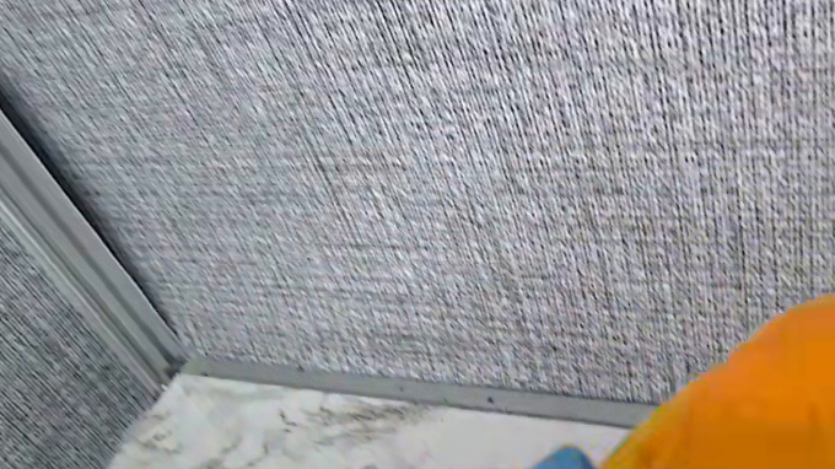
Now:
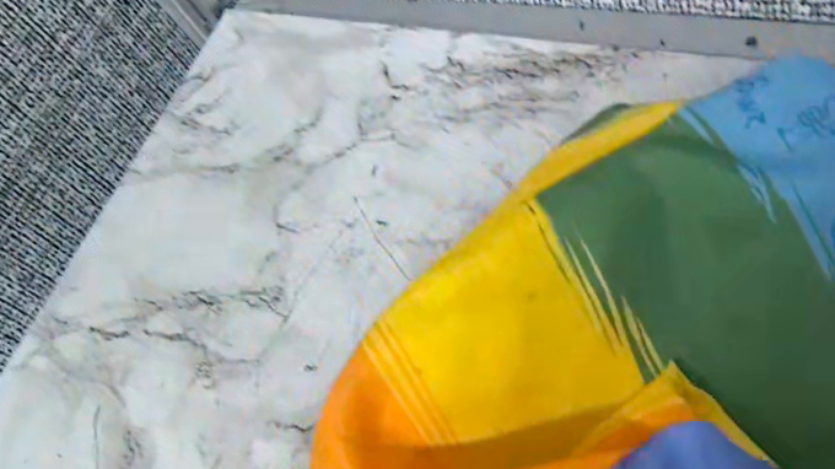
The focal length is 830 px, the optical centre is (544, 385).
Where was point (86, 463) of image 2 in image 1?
out of view
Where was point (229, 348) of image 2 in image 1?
out of view
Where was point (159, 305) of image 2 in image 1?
out of view
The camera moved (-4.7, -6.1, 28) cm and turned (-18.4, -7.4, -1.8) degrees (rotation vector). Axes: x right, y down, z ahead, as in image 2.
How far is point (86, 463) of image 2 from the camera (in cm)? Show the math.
In image 1: out of view, so can't triangulate
Estimated depth: about 40.8 cm
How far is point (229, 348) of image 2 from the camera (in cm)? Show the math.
In image 1: out of view, so can't triangulate
Estimated depth: about 40.1 cm
